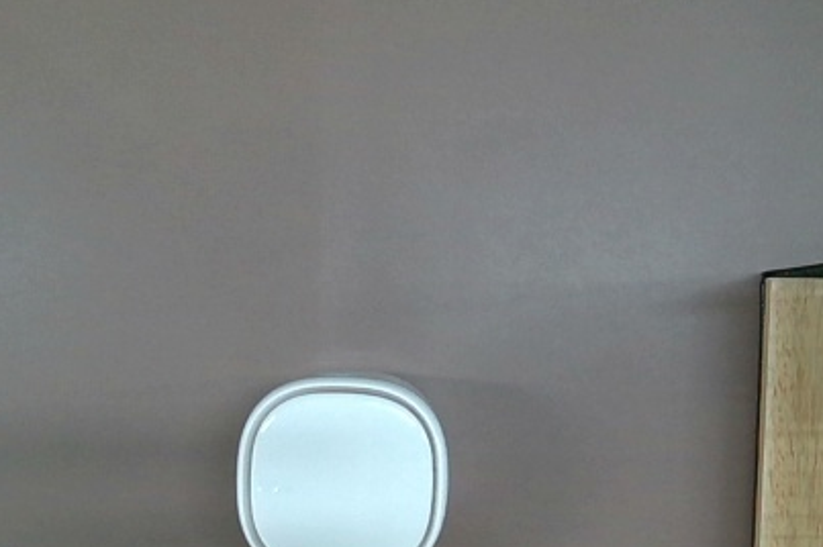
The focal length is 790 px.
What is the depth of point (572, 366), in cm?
62.7
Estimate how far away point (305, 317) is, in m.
0.623
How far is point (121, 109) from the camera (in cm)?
60.9
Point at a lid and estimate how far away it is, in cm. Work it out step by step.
Pixel: (340, 452)
Endpoints: (237, 479), (446, 479)
Size in pixels = 446 - 237 = 209 px
Real size ~ 13.1 cm
Distance from the camera = focal length * real size / size in pixels = 790 * 13.1 / 209 = 49.5 cm
